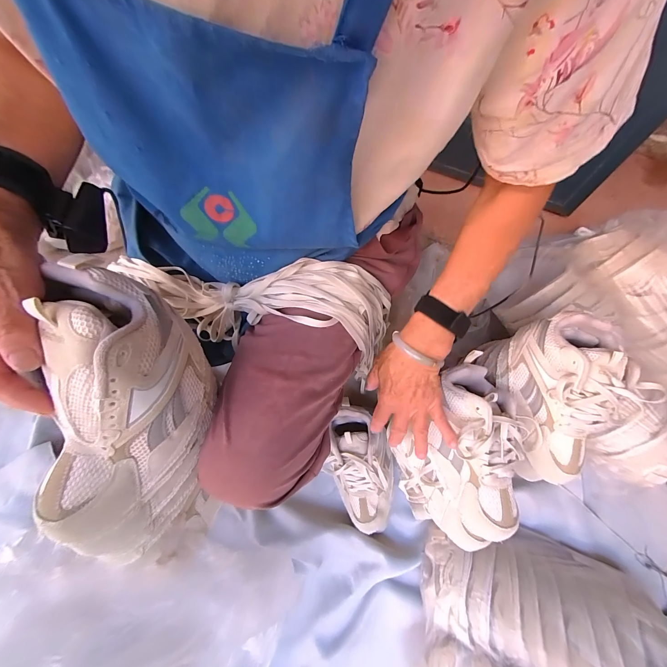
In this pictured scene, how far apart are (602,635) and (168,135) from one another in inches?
31.74

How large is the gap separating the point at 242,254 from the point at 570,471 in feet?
1.64

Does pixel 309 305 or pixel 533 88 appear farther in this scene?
pixel 309 305

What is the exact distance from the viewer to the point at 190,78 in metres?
0.18

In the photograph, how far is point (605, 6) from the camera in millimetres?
144

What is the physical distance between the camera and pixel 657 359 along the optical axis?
482 millimetres

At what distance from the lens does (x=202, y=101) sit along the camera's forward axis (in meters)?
0.19

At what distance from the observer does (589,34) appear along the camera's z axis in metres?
0.15

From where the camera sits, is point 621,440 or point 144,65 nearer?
point 144,65

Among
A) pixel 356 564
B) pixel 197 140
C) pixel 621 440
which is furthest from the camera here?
pixel 356 564

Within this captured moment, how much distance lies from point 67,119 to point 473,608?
80.8cm

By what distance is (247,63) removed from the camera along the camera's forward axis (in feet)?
0.54

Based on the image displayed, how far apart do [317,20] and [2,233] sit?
0.845 ft

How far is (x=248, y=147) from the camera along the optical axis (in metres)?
0.22

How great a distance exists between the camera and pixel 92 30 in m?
0.17

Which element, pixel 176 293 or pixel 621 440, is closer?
pixel 176 293

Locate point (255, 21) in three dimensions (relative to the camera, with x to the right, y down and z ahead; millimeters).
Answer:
(-41, -165, 157)

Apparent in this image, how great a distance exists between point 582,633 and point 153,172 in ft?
2.57

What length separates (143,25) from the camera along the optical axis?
0.15 m

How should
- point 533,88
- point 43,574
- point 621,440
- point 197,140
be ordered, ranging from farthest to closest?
point 621,440 → point 43,574 → point 197,140 → point 533,88

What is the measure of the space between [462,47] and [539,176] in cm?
12.3

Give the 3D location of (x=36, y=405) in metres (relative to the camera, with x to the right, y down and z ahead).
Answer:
(-0.219, 0.053, 0.221)

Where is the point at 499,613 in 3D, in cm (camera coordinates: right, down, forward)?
(25.3, 42.8, 44.5)
